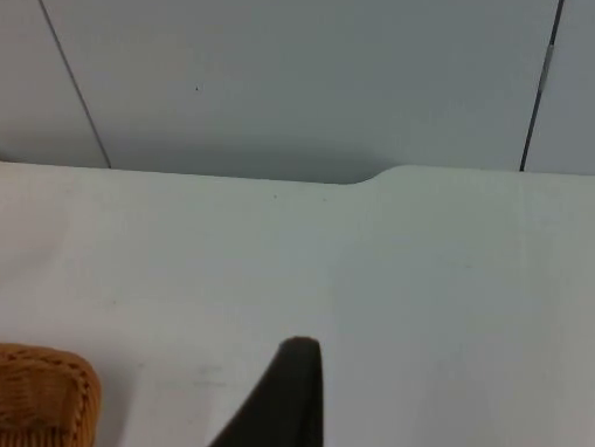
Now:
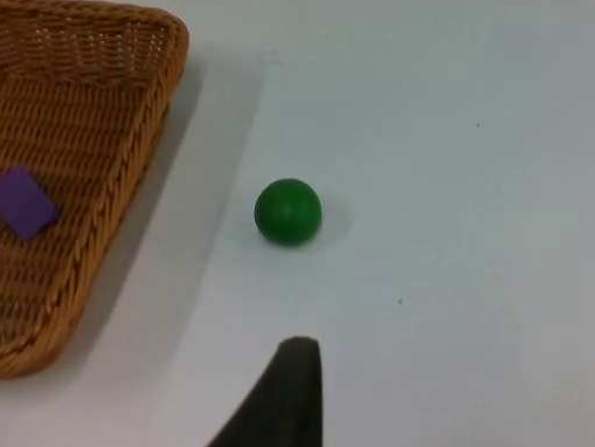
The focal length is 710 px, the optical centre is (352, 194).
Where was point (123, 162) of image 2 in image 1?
out of view
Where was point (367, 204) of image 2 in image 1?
out of view
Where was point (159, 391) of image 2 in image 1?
out of view
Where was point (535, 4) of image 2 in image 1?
[510, 281]
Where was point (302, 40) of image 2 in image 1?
[246, 336]
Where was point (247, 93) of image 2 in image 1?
[177, 423]
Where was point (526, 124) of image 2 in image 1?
out of view
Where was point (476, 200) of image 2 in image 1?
out of view
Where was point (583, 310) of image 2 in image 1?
out of view
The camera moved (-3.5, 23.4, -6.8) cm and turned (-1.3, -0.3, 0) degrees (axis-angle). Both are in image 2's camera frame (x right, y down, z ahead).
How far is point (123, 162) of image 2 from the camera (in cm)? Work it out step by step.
Same point in image 1: out of view, so can't triangulate
Depth ≈ 44.8 cm
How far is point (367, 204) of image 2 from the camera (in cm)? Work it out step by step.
Same point in image 1: out of view, so can't triangulate
Depth ≈ 50.4 cm
